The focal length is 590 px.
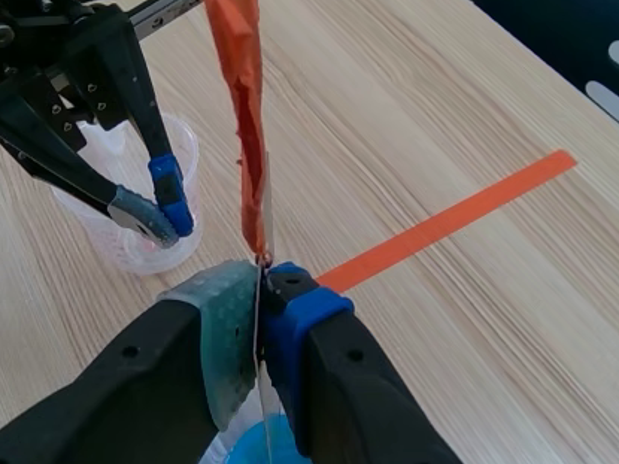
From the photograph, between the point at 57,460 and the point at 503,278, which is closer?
the point at 57,460

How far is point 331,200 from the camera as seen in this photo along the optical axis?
0.46 m

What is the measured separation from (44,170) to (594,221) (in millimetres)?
389

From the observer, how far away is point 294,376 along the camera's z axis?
0.10m

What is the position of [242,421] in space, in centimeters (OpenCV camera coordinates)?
(-4.3, 12.0, 36.4)

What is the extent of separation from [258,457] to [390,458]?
0.971ft

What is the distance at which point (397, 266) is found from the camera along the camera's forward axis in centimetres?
42.8

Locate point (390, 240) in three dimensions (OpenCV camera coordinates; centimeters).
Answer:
(6.0, 0.7, 44.0)

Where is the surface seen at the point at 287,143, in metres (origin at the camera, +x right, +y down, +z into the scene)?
(-0.019, -0.073, 0.493)

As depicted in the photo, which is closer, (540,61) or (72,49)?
(72,49)

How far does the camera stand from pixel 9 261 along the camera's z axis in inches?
17.00

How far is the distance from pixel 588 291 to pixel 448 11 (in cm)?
31.7

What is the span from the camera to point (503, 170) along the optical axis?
47.6 cm

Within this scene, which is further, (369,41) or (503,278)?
(369,41)

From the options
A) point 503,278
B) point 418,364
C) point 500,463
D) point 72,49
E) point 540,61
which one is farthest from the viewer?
point 540,61

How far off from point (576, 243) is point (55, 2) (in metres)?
0.38

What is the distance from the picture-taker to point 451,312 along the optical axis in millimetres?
407

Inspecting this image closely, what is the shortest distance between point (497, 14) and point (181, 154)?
53.6cm

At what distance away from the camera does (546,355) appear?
38.9 cm

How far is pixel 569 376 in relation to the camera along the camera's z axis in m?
0.38

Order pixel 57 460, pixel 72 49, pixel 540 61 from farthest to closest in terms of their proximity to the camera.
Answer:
pixel 540 61
pixel 72 49
pixel 57 460

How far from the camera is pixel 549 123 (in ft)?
1.65

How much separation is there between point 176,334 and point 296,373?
2.3 centimetres
